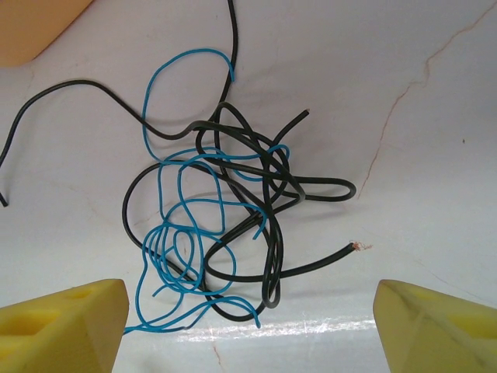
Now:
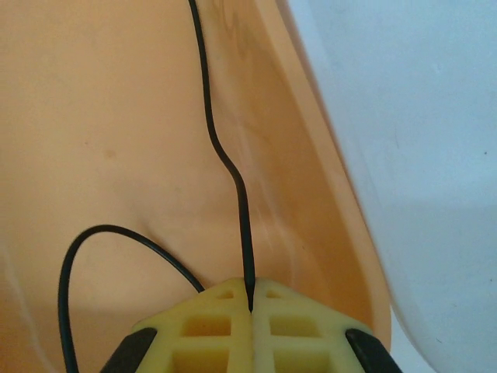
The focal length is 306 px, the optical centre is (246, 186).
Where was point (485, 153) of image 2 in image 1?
out of view
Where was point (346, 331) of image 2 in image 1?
on the gripper
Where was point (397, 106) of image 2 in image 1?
out of view
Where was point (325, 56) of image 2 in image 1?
out of view
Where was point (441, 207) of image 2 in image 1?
out of view
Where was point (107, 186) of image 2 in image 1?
out of view
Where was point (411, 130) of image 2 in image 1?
out of view
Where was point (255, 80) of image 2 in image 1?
out of view
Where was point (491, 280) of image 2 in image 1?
out of view
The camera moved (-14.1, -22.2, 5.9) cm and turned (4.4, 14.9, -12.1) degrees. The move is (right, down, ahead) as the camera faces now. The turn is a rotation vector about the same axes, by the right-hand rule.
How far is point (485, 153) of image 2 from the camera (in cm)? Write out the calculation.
Same point in image 1: out of view, so can't triangulate
Estimated depth ≈ 14.8 cm
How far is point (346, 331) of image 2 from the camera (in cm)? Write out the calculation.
Same point in image 1: it moves with the camera, so can't triangulate
Estimated depth ≈ 6.3 cm
